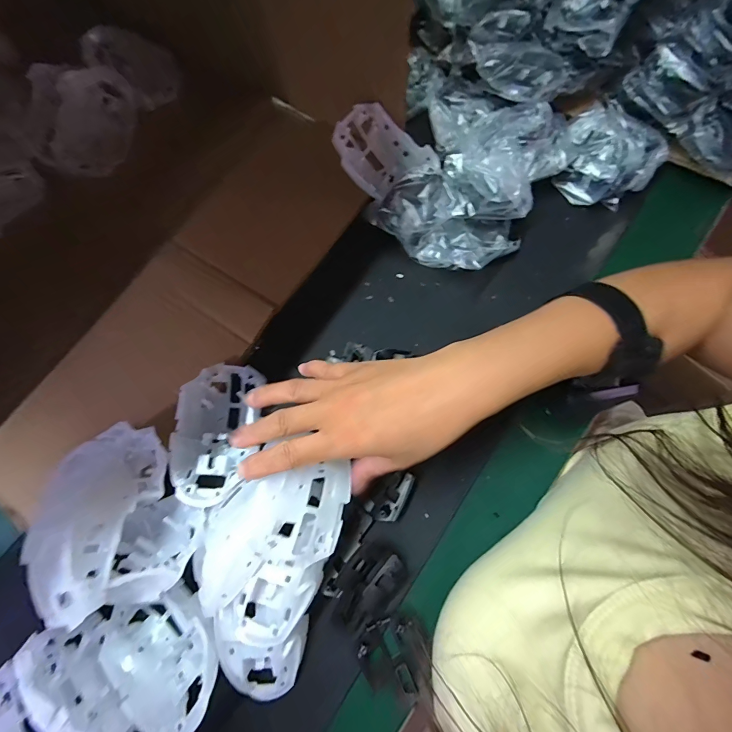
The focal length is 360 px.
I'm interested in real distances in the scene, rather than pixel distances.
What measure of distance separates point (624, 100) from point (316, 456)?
0.43m

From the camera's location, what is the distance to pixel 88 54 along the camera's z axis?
40.8 centimetres

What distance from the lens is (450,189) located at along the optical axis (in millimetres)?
331

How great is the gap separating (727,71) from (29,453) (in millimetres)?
724

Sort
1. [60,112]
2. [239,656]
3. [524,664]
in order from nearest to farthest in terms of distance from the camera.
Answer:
[524,664] < [239,656] < [60,112]

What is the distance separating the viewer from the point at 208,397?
0.32 m

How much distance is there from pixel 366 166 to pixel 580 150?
20.5 centimetres

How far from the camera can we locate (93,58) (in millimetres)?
411

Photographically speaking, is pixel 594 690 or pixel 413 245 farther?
pixel 413 245

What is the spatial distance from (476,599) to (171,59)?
59.6 cm

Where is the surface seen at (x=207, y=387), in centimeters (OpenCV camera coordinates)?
(-13.9, 1.9, 31.7)

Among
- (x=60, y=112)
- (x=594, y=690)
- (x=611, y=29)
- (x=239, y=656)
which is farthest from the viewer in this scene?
(x=60, y=112)

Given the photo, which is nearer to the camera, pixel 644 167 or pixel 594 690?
pixel 594 690

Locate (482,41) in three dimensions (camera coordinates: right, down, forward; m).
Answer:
(0.109, -0.304, 0.338)

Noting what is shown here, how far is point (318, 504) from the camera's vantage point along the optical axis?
25.0cm

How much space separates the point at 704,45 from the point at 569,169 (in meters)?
0.14

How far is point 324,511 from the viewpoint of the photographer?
25.3 centimetres

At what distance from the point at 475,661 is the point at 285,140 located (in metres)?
0.49

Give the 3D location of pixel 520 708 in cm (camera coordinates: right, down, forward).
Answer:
(6.6, 14.5, 15.3)

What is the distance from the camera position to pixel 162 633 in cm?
29.3

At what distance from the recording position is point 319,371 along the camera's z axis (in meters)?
0.27

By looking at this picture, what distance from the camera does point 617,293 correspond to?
0.24m

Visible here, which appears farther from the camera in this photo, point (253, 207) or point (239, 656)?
point (253, 207)
